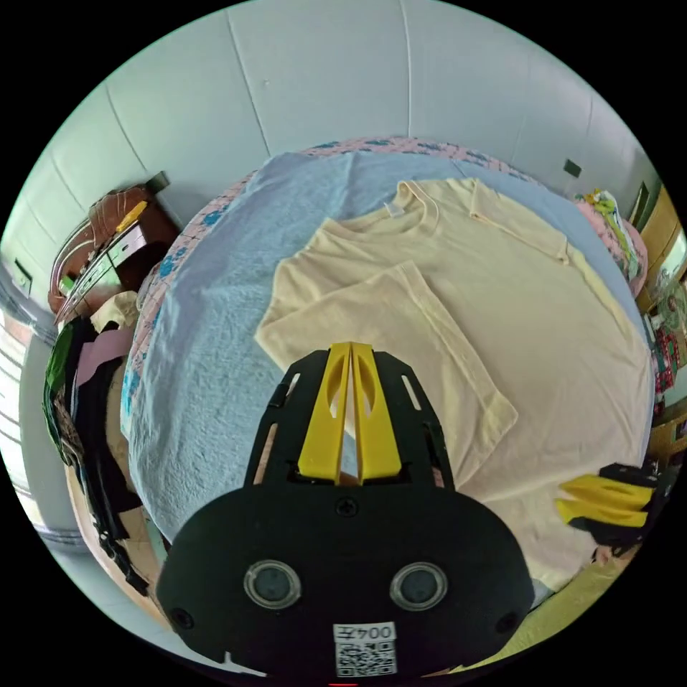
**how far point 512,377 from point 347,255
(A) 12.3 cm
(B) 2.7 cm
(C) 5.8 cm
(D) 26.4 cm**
(D)

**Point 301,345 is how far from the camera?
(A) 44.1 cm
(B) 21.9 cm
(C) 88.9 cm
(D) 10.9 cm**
(B)

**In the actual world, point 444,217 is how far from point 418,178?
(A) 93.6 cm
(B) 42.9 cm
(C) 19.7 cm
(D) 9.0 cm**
(C)

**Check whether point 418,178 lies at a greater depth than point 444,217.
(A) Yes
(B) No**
(A)

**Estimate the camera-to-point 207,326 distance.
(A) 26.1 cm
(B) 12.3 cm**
(A)

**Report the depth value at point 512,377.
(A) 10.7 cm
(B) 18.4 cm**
(B)

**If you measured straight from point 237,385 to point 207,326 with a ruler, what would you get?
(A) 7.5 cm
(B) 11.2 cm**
(B)

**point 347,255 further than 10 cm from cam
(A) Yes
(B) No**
(A)

